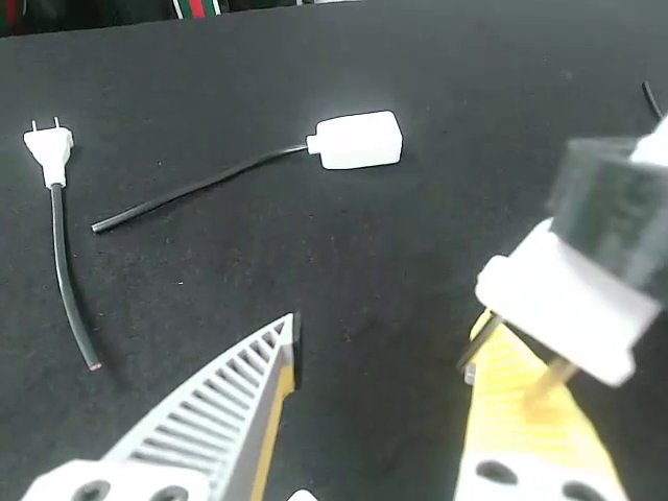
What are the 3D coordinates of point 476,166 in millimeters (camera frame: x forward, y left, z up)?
(301, -92, 54)

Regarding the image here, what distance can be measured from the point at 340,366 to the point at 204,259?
88mm

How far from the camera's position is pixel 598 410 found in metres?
0.197

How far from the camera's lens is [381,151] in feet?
0.934

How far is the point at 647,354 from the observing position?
21.6cm

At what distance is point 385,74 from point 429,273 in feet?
0.648

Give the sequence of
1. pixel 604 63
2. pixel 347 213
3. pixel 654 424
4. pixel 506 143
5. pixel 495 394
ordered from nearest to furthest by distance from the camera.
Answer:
pixel 495 394, pixel 654 424, pixel 347 213, pixel 506 143, pixel 604 63

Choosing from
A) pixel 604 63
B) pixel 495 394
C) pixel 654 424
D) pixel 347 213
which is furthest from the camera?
pixel 604 63

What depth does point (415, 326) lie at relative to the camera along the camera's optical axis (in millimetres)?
220

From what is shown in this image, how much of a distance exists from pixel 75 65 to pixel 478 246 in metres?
0.317

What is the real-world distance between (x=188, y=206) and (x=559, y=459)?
224 mm

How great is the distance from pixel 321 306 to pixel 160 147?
0.151 meters

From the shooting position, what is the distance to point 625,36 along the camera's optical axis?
1.430ft

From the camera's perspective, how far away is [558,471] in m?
0.074

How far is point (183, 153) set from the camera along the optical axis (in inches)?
11.39

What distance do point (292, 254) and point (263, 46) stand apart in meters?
0.222

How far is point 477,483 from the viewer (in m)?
0.072

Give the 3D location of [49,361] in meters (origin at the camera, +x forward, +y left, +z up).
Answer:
(0.194, 0.117, -0.046)

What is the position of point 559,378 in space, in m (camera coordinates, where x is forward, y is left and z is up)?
(0.095, -0.045, -0.026)

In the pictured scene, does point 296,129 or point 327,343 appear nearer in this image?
point 327,343

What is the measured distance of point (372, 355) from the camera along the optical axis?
209 mm

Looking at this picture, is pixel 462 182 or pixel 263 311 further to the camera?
pixel 462 182

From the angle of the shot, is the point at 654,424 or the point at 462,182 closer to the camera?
the point at 654,424
